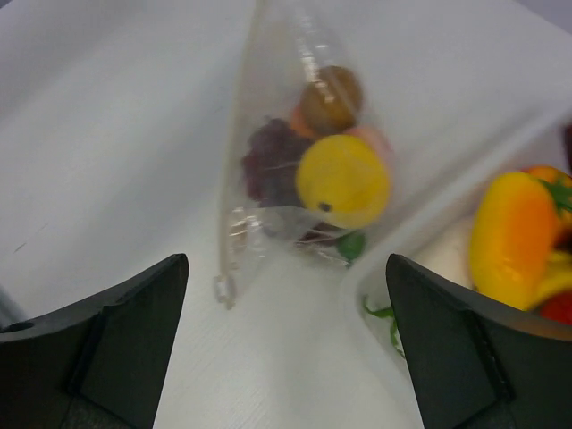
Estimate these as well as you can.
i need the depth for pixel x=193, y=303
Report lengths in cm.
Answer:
~37.4 centimetres.
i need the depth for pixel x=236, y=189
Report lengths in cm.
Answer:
~40.5 centimetres.
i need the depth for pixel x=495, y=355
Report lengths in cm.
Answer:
~7.2 centimetres.
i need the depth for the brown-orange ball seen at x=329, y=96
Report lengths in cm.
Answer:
~31.2 centimetres.
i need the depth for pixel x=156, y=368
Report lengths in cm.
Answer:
~11.5 centimetres.
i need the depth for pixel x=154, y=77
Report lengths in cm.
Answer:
~44.0 centimetres.
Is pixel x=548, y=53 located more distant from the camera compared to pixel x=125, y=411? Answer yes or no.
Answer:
Yes.
